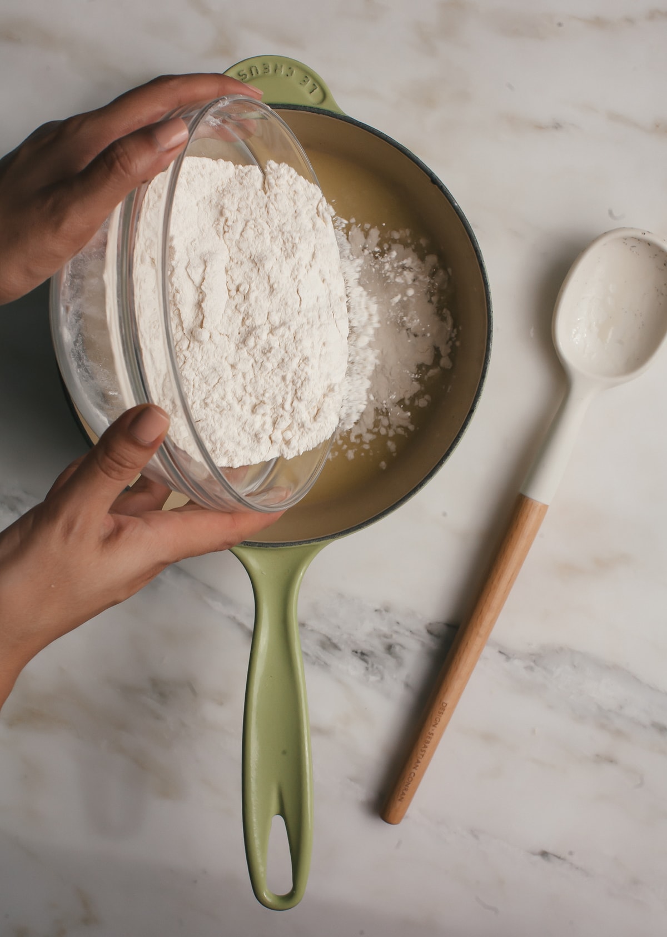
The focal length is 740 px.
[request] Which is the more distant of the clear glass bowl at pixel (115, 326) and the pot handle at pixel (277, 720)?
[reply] The pot handle
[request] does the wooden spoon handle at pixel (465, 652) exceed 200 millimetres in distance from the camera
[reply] Yep
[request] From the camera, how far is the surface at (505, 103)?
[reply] 364 millimetres
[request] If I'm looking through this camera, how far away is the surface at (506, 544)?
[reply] 356 millimetres
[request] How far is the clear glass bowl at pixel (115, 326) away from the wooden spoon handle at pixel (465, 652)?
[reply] 224 millimetres
